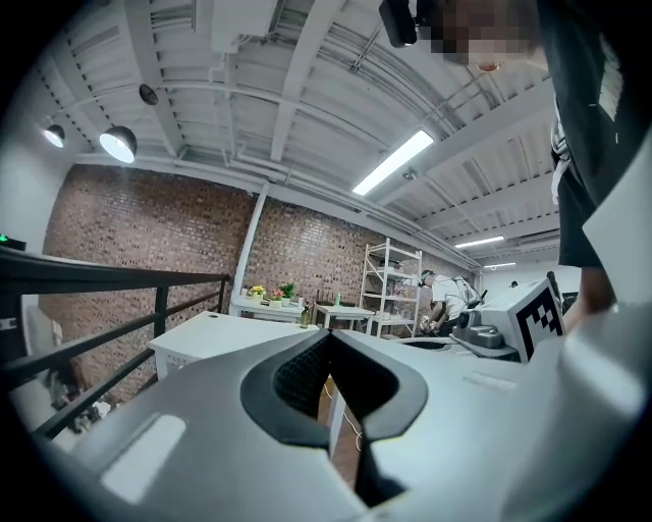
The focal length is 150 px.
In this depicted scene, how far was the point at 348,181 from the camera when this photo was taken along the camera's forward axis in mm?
2548

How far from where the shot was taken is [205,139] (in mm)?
1638

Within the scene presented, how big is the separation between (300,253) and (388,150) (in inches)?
77.88

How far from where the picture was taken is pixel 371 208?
265.6 centimetres

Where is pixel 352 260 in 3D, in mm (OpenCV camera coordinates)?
(483, 42, 2828)

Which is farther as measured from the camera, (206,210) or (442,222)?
(442,222)

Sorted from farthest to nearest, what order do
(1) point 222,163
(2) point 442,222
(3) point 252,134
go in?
(2) point 442,222, (1) point 222,163, (3) point 252,134

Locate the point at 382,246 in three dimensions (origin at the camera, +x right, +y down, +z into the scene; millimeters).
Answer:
(984, -214, 2631)

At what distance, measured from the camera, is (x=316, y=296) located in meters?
2.456

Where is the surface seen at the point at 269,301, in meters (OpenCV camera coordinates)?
(-0.644, 0.482, 1.626)

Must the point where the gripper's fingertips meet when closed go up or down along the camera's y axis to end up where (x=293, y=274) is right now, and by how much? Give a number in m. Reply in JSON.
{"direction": "down", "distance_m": 0.205}

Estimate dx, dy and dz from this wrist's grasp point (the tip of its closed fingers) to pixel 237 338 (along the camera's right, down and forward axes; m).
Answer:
(-0.415, 0.316, 0.487)

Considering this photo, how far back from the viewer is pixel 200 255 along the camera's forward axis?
6.015 feet

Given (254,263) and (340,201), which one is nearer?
(254,263)

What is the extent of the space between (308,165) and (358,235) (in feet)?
5.081

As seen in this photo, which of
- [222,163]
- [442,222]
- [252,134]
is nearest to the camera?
[252,134]

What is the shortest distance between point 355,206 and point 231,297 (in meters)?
2.412

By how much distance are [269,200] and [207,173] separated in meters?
1.143

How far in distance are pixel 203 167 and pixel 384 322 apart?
3.681 meters

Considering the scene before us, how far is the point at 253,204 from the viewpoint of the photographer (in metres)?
2.214

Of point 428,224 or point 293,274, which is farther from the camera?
point 428,224

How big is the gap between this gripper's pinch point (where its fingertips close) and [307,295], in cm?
237.0

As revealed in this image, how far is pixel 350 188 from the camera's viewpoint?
262.7cm

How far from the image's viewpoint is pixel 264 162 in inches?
70.62

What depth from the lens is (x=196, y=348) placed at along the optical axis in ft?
1.336

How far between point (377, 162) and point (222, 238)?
250.7 cm

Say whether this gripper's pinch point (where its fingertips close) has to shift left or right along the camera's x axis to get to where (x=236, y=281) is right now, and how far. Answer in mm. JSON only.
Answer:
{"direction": "left", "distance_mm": 1221}
